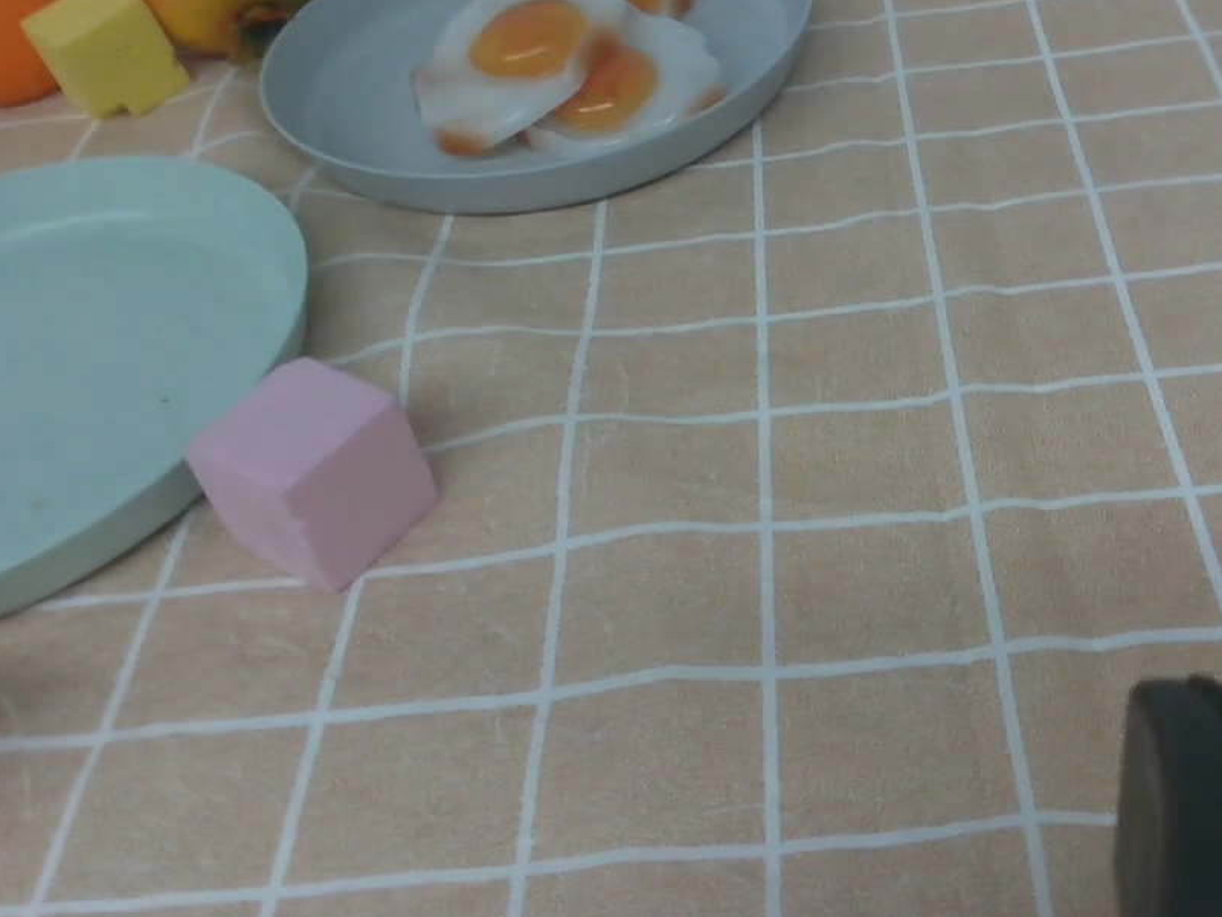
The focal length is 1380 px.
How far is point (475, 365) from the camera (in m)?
0.365
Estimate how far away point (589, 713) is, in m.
0.285
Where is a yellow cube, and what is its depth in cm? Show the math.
Location: (96, 32)
Edge pixels: (58, 83), (156, 21)
Apparent size = √((156 - 58)² + (83 - 21)²) = 116 px
Real size ≈ 4.0 cm
Depth = focal length · real size / apparent size = 1380 · 4.0 / 116 = 47.6 cm
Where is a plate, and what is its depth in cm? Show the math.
Location: (340, 106)
Edge pixels: (263, 105), (808, 14)
Apparent size = √((808 - 263)² + (105 - 14)²) = 553 px
Real size ≈ 18.2 cm
Depth = focal length · real size / apparent size = 1380 · 18.2 / 553 = 45.4 cm
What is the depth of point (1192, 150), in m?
0.398
